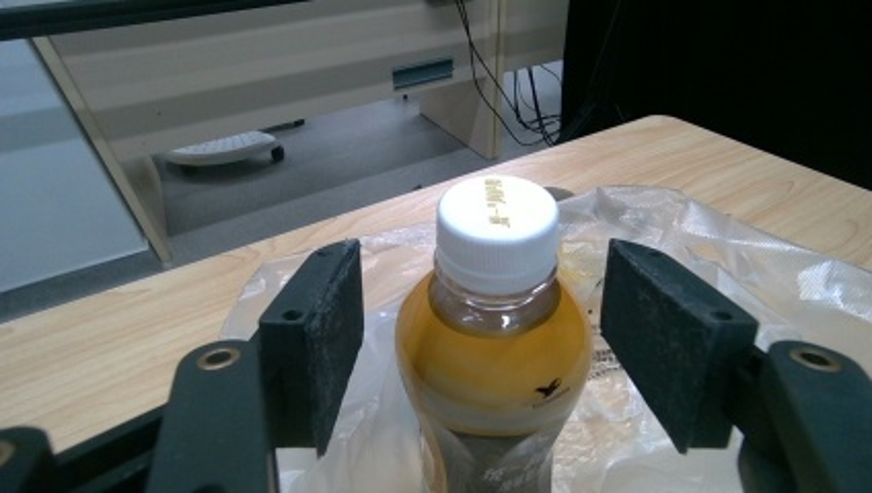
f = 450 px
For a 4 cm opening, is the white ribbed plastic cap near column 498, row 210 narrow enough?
Yes

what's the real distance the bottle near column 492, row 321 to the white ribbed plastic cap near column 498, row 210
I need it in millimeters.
Approximately 28 mm

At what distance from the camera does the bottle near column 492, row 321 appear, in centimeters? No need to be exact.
Approximately 11 cm

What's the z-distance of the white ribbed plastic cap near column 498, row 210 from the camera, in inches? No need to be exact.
Approximately 4 in

